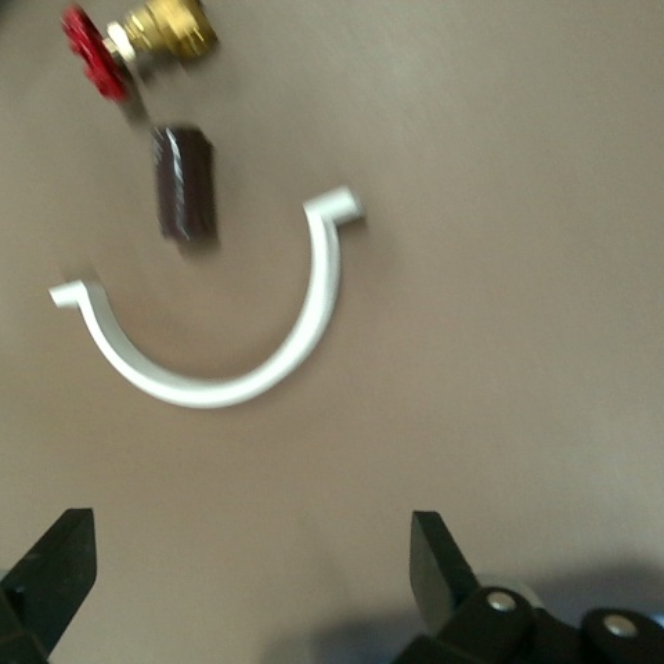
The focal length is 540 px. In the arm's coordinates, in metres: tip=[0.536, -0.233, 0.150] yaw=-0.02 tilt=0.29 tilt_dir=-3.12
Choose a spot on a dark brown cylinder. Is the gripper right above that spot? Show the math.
Dark brown cylinder: at (183, 181)
Where the gripper would land: (346, 418)
Gap right in the picture ≈ -0.087 m
Gap up in the picture ≈ 0.136 m
Picture right, in the arm's axes = (cos(yaw), sin(yaw)) = (cos(-0.02), sin(-0.02)) = (1.000, -0.020)
Picture up, in the arm's axes = (-sin(yaw), cos(yaw)) = (0.020, 1.000)
Move = gap right × picture right + gap up × picture up = -0.087 × (1.000, -0.020) + 0.136 × (0.020, 1.000) = (-0.084, 0.138) m
New position = tip + move = (0.536, -0.233) + (-0.084, 0.138) = (0.452, -0.095) m
Distance to move = √((-0.084)² + 0.138²) = 0.162 m
Lined up (within 0.02 m)? 0.162 ≥ 0.02, so no
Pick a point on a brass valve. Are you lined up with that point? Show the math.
Brass valve: at (151, 33)
Where the gripper would land: (346, 418)
Gap right in the picture ≈ -0.103 m
Gap up in the picture ≈ 0.219 m
Picture right, in the arm's axes = (cos(yaw), sin(yaw)) = (cos(-0.02), sin(-0.02)) = (1.000, -0.020)
Picture up, in the arm's axes = (-sin(yaw), cos(yaw)) = (0.020, 1.000)
Move = gap right × picture right + gap up × picture up = -0.103 × (1.000, -0.020) + 0.219 × (0.020, 1.000) = (-0.099, 0.221) m
New position = tip + move = (0.536, -0.233) + (-0.099, 0.221) = (0.437, -0.012) m
Distance to move = √((-0.099)² + 0.221²) = 0.242 m
Lined up (within 0.02 m)? 0.242 ≥ 0.02, so no
